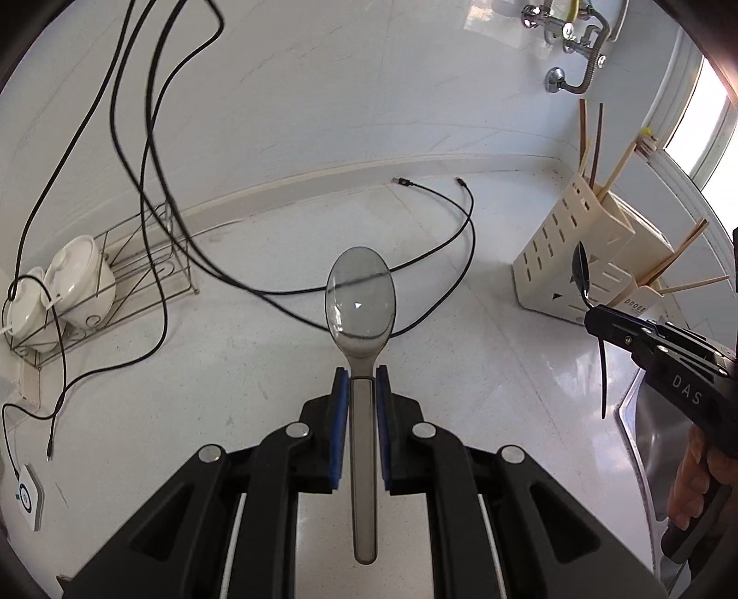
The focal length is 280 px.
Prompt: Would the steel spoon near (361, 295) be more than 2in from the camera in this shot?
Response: yes

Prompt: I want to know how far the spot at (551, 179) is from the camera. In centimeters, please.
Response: 55.1cm

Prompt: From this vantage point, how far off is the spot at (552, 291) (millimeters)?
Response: 280mm

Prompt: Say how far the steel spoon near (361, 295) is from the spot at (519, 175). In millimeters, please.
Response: 584mm

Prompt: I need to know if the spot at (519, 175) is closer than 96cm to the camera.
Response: yes

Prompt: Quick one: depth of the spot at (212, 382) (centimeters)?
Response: 23.3cm

